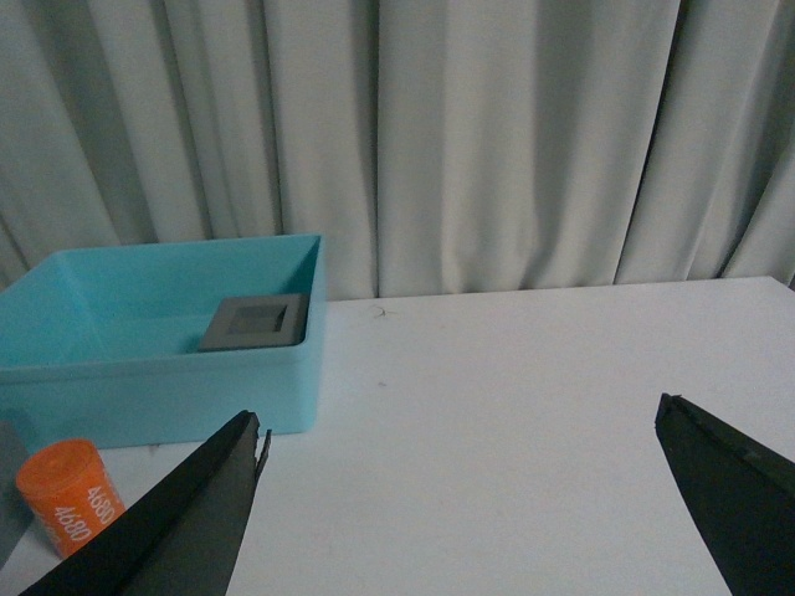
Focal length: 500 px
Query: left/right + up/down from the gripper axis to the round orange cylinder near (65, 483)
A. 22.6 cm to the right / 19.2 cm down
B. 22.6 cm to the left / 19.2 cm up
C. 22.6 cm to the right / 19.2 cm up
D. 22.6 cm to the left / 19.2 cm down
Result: D. 22.6 cm to the left / 19.2 cm down
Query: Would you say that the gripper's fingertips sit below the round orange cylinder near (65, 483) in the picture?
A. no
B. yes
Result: A. no
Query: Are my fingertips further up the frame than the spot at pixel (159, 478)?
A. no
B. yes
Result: B. yes
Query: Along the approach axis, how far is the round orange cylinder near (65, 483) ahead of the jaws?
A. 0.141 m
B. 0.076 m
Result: A. 0.141 m
